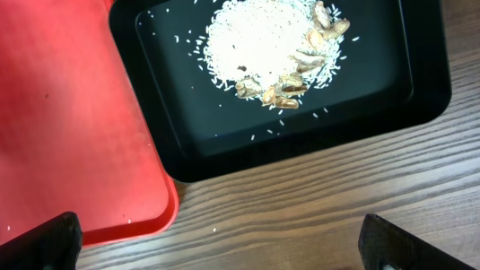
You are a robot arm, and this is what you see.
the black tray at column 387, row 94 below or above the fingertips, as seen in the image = above
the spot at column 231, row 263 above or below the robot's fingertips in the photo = below
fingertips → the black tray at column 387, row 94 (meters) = 0.26
